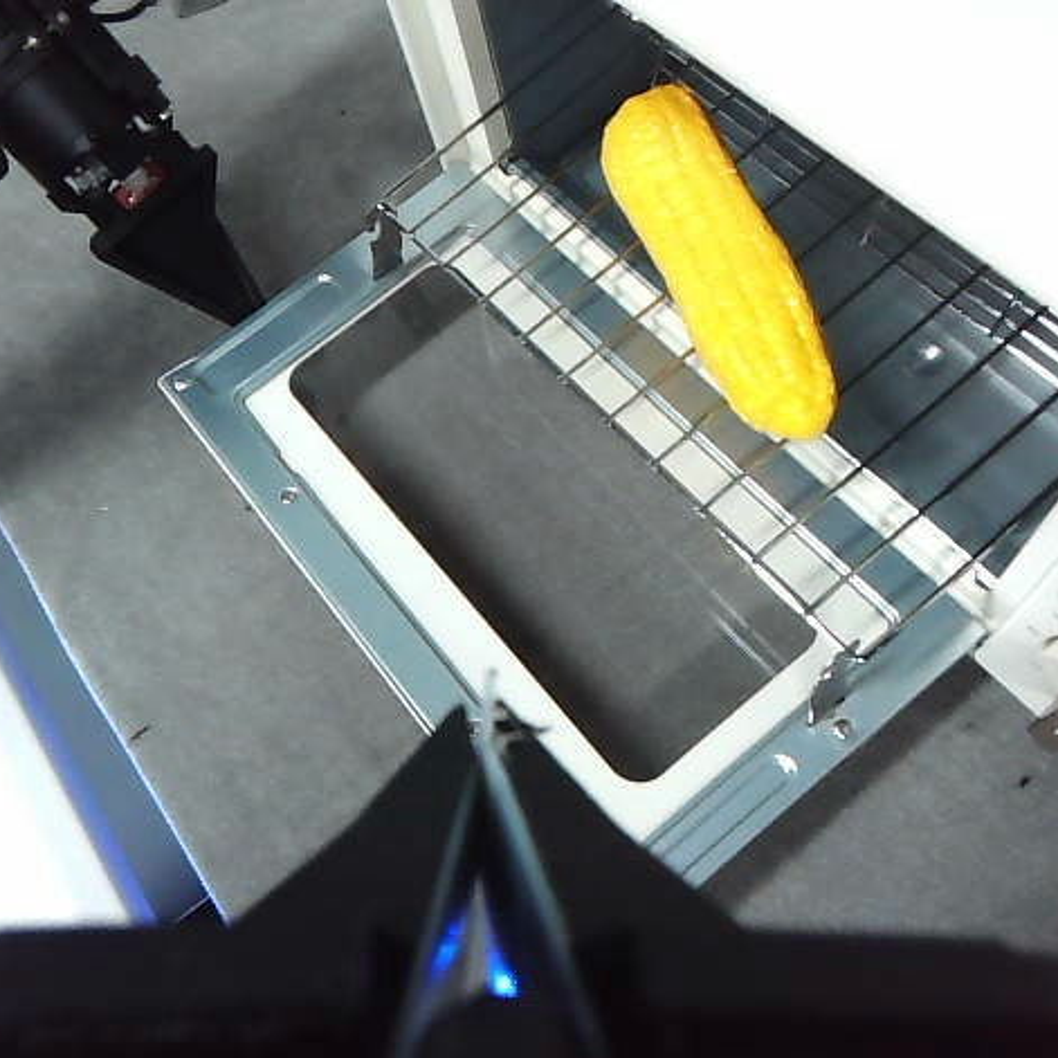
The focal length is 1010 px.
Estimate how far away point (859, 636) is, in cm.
34.2
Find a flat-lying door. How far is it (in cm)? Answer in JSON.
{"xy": [490, 481], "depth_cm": 43.0}
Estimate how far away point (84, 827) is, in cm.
40.6
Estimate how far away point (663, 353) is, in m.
0.39
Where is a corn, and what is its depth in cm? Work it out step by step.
Position in the image: (715, 257)
Edge pixels: (672, 295), (781, 237)
Apparent size = √((781 − 672)² + (295 − 237)²) = 123 px
True size ≈ 4.0 cm
Depth = focal length × true size / apparent size = 1010 × 4.0 / 123 = 32.8 cm
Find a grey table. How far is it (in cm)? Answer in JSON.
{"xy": [313, 652], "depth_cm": 41.5}
